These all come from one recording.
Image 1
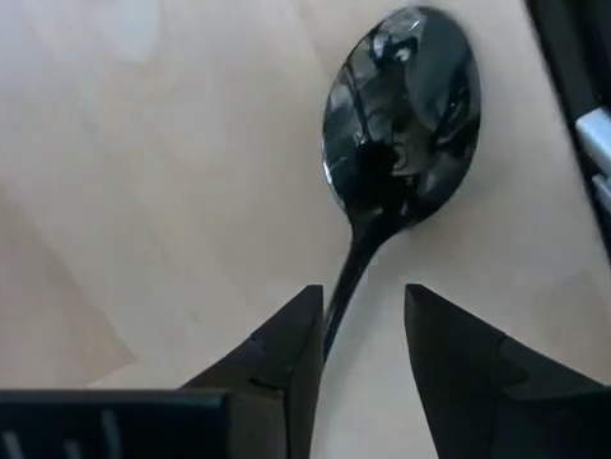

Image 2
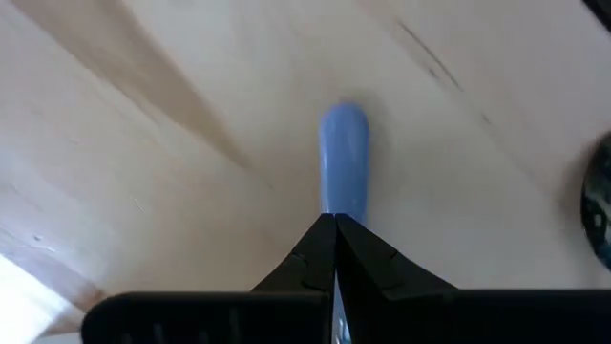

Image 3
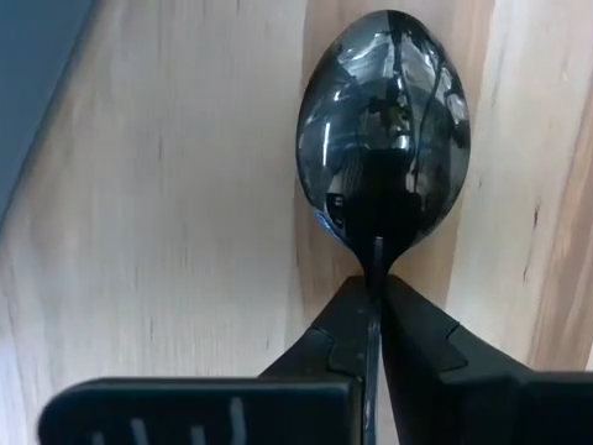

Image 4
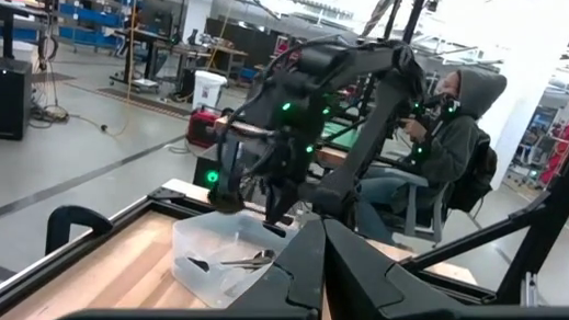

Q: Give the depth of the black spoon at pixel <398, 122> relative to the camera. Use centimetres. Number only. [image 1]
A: 10.6
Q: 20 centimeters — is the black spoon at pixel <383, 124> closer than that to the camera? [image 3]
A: Yes.
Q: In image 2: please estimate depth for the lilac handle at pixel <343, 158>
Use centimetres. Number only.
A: 11.7
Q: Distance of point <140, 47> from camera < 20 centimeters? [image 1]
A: Yes.
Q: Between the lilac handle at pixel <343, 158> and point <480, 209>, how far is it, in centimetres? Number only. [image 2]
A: 6.0
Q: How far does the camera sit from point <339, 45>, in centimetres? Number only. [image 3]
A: 8.8
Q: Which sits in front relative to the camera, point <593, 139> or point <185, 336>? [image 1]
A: point <593, 139>
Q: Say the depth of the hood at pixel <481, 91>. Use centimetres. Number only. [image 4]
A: 171.5
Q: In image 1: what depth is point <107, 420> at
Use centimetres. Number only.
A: 3.6
